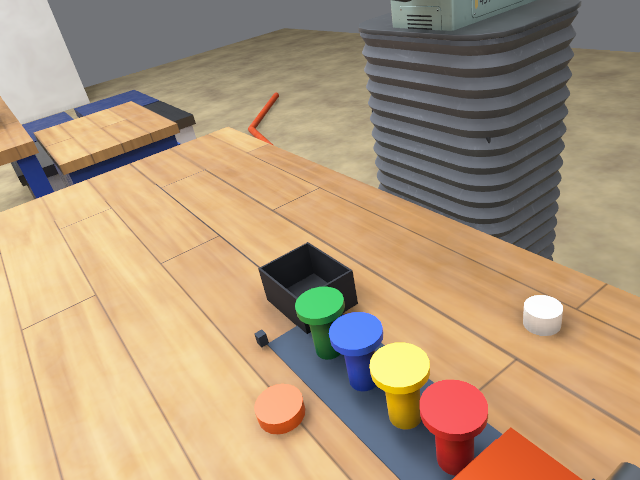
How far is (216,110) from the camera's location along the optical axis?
14.853ft

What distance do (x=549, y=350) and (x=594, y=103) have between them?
315.9 centimetres

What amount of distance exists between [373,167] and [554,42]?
1.974 metres

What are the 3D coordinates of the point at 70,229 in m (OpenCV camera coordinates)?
(-0.546, -0.023, 1.088)

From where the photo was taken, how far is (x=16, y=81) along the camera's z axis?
5.200 m

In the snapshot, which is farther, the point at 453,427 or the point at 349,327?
the point at 349,327

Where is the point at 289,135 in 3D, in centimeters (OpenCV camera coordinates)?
(-22.4, -76.6, 364.4)

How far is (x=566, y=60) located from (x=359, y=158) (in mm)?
2094

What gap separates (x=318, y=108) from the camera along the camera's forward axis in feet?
13.344

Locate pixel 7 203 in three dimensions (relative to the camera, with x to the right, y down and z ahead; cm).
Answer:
(-216.9, -25.3, 345.1)

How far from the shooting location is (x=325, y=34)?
22.191 feet

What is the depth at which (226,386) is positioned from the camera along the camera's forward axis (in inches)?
24.56

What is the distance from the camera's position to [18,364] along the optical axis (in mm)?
729

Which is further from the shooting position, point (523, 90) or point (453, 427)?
point (523, 90)

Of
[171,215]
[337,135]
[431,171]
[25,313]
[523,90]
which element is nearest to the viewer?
[25,313]

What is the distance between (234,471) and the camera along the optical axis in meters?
0.521

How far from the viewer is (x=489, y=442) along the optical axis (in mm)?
498

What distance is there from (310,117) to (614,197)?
231.2 cm

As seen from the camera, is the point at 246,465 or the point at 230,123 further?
the point at 230,123

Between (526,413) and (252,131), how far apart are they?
11.324 ft

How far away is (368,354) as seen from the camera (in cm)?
55.1

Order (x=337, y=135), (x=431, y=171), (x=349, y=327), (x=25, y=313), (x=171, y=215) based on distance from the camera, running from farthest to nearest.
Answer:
1. (x=337, y=135)
2. (x=431, y=171)
3. (x=171, y=215)
4. (x=25, y=313)
5. (x=349, y=327)

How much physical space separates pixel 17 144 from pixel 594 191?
2.470 m
